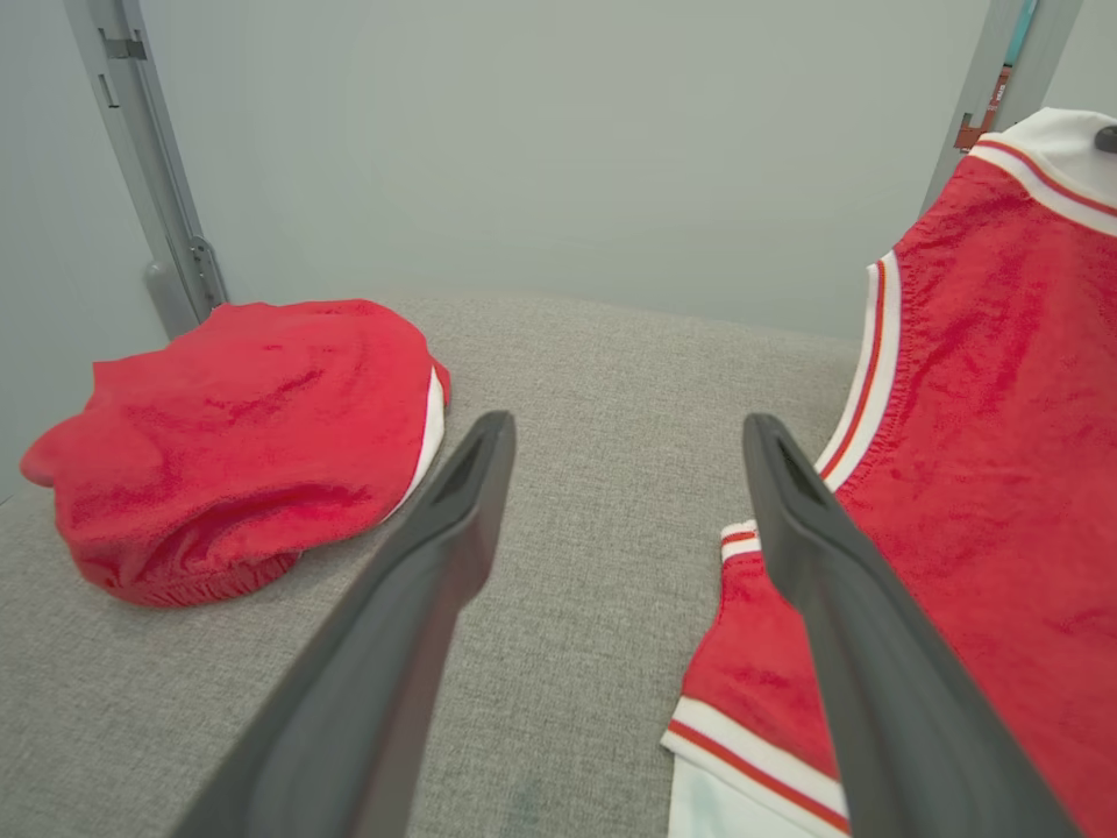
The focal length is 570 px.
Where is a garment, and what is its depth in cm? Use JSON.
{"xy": [247, 446], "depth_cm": 21.8}
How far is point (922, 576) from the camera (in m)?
0.208
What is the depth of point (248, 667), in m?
0.183
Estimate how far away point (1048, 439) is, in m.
0.218
